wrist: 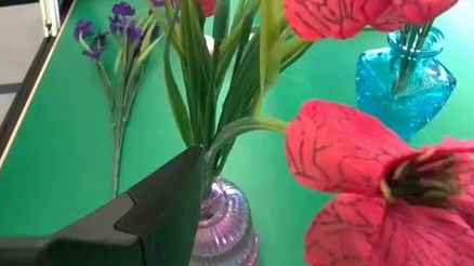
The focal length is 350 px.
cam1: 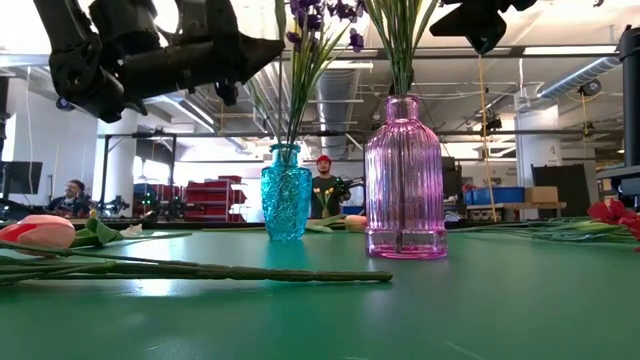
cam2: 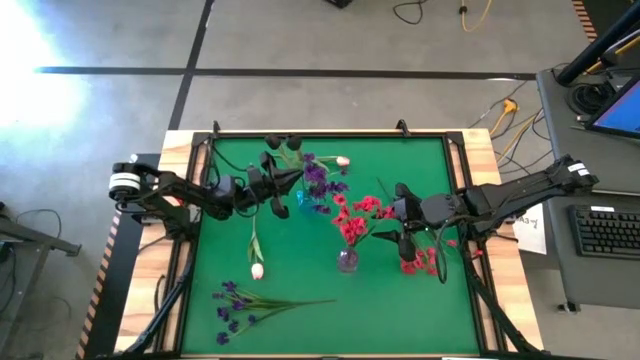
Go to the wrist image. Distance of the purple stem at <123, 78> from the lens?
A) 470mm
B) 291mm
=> A)
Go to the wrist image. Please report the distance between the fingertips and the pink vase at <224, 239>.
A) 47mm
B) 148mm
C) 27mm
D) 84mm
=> B)
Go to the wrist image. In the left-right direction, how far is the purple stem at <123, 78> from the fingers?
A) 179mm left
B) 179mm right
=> A)
